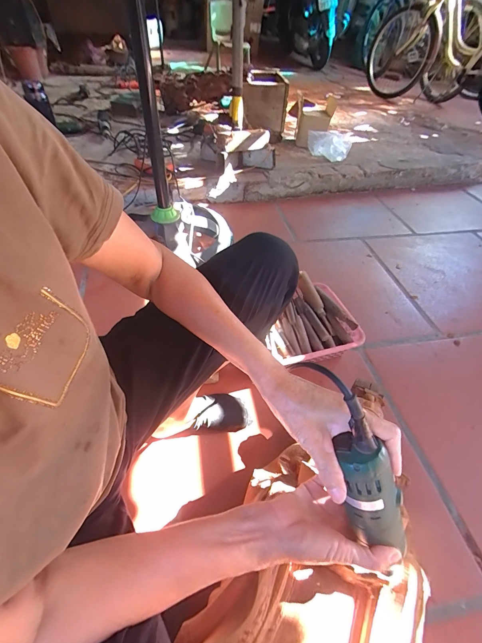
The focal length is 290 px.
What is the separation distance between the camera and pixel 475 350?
834 mm

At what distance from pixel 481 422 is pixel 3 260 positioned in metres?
0.911

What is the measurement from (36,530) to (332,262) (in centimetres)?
104.7

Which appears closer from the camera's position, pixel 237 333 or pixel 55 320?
pixel 55 320

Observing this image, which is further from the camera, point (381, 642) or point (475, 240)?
point (475, 240)

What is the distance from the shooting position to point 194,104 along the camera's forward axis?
2.209 metres

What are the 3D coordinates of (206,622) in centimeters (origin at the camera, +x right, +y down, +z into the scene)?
(-4.2, 36.4, 33.8)

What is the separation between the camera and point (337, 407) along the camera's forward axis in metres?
0.276

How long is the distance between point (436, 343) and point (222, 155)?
3.645 feet

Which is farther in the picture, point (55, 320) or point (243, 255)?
point (243, 255)

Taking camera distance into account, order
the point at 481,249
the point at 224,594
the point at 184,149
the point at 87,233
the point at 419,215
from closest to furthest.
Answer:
the point at 87,233
the point at 224,594
the point at 481,249
the point at 419,215
the point at 184,149

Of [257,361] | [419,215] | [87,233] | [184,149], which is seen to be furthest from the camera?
[184,149]

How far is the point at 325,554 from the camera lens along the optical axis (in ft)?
0.924

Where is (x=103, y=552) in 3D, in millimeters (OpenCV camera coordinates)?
(-126, 211, 253)

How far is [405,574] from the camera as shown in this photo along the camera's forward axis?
1.170 feet

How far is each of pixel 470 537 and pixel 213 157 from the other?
1593 millimetres

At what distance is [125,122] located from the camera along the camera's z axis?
76.14 inches

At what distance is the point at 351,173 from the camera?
145.6 cm

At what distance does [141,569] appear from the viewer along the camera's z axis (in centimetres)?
24.7

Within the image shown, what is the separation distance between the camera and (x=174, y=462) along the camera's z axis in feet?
1.878

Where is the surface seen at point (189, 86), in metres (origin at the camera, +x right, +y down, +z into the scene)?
(-0.345, -1.555, 1.956)

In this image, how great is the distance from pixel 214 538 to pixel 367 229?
1233mm

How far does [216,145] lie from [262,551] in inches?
61.11
